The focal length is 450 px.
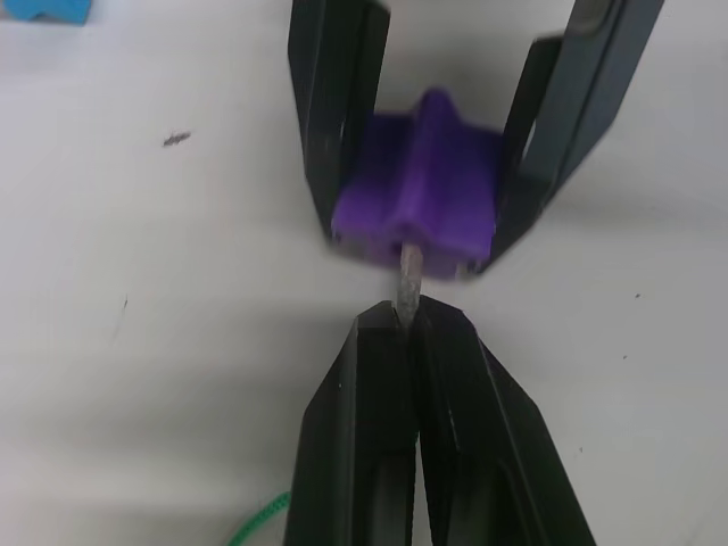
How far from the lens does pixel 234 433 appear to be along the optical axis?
0.097 m

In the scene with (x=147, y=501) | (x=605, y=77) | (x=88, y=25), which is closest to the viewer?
(x=605, y=77)

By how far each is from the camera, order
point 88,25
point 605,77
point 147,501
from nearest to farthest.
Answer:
1. point 605,77
2. point 147,501
3. point 88,25

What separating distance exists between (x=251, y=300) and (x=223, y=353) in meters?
0.014

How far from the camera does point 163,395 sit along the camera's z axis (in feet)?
0.329

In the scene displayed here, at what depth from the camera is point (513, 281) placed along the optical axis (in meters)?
0.105

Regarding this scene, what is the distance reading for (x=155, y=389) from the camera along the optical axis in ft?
0.330

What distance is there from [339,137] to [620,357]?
78mm

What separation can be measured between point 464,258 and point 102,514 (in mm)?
93

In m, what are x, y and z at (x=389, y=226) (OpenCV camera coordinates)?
(0.005, -0.008, 0.087)

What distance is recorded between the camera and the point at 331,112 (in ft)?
0.271

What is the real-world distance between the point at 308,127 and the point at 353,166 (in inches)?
0.49

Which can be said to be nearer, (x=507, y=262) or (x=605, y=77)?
(x=605, y=77)

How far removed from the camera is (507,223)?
0.088 m

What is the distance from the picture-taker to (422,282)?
106 mm

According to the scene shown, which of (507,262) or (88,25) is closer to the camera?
(507,262)

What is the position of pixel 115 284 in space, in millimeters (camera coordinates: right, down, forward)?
(-61, 4, 109)

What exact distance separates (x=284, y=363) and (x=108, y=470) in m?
0.044

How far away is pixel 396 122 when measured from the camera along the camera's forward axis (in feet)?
0.312

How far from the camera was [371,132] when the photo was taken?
95mm

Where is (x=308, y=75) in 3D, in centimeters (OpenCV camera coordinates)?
(-1.0, -3.5, 8.1)

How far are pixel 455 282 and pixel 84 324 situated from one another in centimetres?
8.9

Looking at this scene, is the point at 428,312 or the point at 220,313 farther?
the point at 220,313
